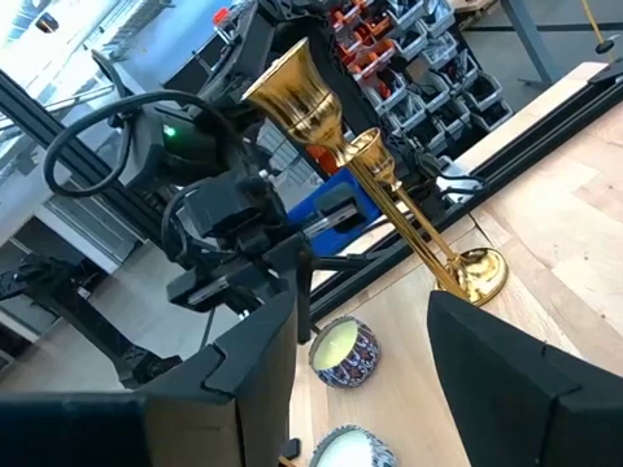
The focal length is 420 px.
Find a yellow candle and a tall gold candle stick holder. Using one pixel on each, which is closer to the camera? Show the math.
Yellow candle: at (335, 348), depth: about 37.0 cm
Tall gold candle stick holder: at (291, 92), depth: about 15.0 cm
Comparison: 15.0 < 37.0
Closer to the camera: tall gold candle stick holder
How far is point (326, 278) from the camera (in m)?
0.842
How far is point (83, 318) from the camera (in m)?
0.728
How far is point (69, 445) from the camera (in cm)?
3.5
